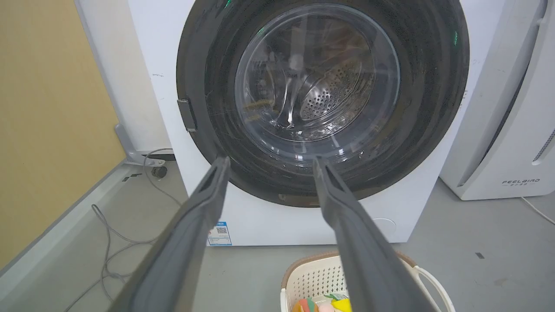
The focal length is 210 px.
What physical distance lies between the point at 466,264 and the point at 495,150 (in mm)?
365

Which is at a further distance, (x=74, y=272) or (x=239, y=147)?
(x=74, y=272)

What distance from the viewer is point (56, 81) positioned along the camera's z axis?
69.9 centimetres

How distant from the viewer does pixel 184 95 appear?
370mm

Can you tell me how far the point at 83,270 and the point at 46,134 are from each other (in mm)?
468

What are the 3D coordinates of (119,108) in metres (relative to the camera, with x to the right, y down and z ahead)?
(-0.732, -0.199, 0.979)

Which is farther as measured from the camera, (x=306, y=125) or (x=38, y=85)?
(x=38, y=85)

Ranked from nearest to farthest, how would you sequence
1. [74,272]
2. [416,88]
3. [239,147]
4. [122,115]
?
[416,88] < [239,147] < [74,272] < [122,115]

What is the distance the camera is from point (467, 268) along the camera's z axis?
1.857 feet

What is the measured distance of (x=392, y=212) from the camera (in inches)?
21.74

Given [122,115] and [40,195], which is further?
[122,115]

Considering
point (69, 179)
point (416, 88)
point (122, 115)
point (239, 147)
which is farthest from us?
point (122, 115)

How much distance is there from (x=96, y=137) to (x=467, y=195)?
1.485 meters

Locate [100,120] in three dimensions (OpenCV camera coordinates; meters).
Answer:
(-0.743, -0.131, 0.885)

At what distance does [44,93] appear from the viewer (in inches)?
26.20

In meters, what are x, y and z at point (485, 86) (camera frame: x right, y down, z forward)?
(0.665, -0.203, 0.629)

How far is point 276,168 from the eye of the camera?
0.466 meters

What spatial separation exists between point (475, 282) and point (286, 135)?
648mm

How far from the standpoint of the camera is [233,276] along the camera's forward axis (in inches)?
23.47

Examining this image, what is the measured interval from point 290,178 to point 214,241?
343 millimetres

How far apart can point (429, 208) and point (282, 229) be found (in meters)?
0.570

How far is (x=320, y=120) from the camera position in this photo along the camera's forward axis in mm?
469

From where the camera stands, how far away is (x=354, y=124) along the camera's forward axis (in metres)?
0.460
